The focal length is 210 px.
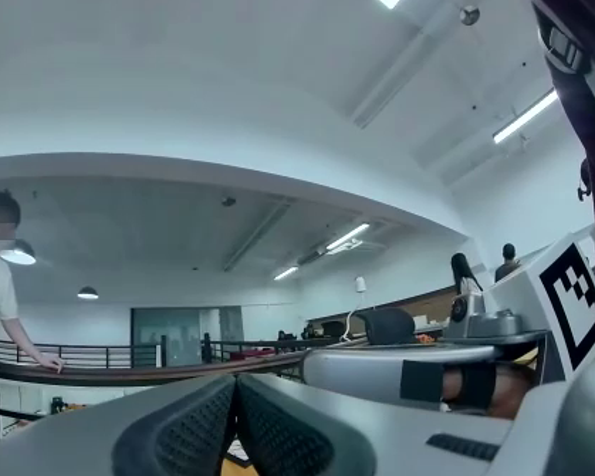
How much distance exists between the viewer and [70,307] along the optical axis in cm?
360.1

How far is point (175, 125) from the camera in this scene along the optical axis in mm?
1302

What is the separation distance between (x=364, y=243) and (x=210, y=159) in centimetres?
448.5

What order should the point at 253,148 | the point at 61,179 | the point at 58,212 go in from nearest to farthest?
the point at 253,148 < the point at 61,179 < the point at 58,212

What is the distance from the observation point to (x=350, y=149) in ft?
8.156

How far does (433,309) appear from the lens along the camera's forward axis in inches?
179.24

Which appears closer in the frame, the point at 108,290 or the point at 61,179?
the point at 61,179

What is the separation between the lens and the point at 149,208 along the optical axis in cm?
331.6

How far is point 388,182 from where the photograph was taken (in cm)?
265.5

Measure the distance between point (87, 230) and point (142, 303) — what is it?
2721 millimetres

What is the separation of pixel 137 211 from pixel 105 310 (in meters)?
3.706

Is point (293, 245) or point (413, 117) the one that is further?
point (293, 245)

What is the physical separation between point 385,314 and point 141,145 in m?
1.645

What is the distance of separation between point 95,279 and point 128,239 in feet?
7.094

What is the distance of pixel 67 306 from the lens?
3557mm

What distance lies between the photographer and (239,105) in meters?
1.809

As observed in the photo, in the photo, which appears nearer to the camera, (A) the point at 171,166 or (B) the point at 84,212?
(A) the point at 171,166

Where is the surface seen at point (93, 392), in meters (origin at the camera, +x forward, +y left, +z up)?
(3.296, 5.614, -4.401)

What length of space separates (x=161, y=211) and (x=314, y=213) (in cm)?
313.1

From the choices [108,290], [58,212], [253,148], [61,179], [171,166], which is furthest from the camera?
[108,290]

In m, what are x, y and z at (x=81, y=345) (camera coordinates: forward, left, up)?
(3.480, 5.809, -2.892)

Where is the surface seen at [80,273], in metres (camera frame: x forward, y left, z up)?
(4.008, 6.021, -0.814)

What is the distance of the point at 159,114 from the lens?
128.0cm
